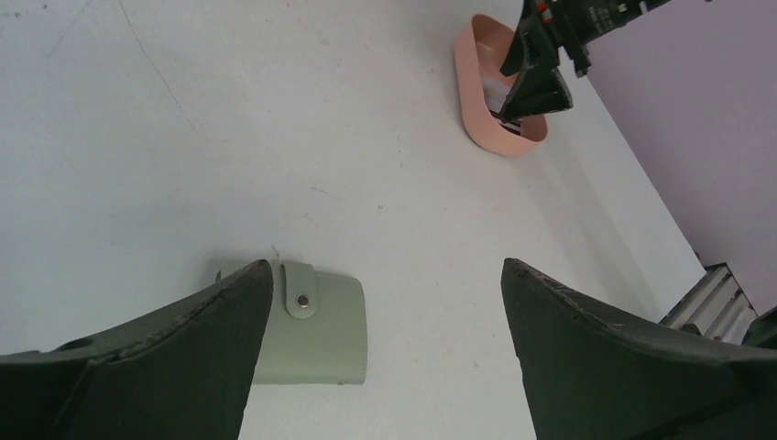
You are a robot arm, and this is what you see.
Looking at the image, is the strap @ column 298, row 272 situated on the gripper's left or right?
Left
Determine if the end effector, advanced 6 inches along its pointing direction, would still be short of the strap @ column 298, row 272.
No
